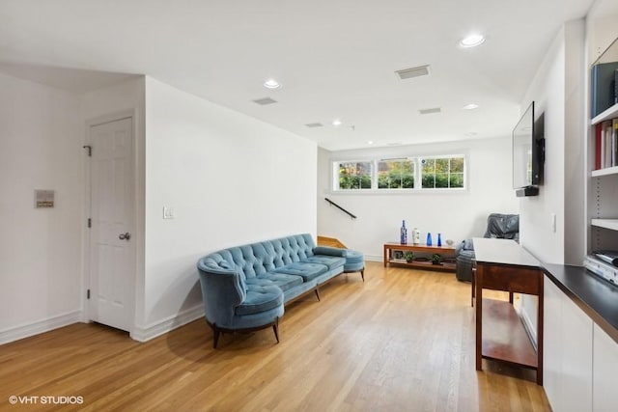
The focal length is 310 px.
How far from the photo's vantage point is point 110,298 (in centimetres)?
312

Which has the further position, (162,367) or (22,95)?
(22,95)

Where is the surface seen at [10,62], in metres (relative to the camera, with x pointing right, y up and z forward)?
(-2.45, 1.18, 2.53)

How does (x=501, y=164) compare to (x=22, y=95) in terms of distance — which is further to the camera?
(x=501, y=164)

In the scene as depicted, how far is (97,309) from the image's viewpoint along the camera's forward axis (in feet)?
10.6

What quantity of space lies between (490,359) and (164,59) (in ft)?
11.4

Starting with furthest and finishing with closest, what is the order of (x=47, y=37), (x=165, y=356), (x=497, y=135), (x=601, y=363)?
(x=497, y=135)
(x=165, y=356)
(x=47, y=37)
(x=601, y=363)

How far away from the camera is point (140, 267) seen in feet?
9.32

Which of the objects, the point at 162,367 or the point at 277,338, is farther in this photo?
the point at 277,338

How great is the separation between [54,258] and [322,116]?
3394mm

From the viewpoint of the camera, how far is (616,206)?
183 cm

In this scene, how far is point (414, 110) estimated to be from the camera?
12.6 ft

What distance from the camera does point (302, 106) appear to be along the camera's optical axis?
3652 millimetres

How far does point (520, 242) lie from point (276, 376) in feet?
9.93

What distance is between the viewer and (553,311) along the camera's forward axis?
1.84 meters

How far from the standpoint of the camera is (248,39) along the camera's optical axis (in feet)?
7.09

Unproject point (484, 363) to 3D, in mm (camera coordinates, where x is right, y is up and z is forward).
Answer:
(1408, -1265, 2473)

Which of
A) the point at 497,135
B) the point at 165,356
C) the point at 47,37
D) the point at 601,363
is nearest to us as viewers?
the point at 601,363

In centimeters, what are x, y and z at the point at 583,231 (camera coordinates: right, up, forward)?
(170, -16, 190)

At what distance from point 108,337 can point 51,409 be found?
1080 mm

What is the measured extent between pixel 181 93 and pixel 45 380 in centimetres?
266

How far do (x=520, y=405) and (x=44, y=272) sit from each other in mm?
4153

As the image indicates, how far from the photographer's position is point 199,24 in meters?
1.99
